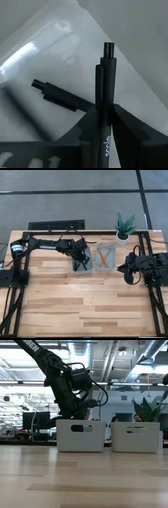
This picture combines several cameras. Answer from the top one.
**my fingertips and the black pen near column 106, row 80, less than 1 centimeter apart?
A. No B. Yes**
A

